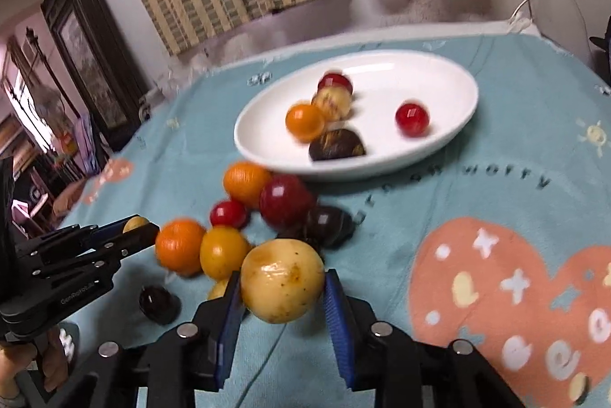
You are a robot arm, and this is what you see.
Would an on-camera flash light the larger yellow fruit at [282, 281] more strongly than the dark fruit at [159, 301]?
Yes.
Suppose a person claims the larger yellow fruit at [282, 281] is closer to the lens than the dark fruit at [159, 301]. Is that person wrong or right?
Right.
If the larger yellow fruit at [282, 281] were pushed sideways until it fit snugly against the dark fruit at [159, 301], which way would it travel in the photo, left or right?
Left.
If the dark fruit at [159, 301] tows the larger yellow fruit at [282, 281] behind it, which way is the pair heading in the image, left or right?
Left.
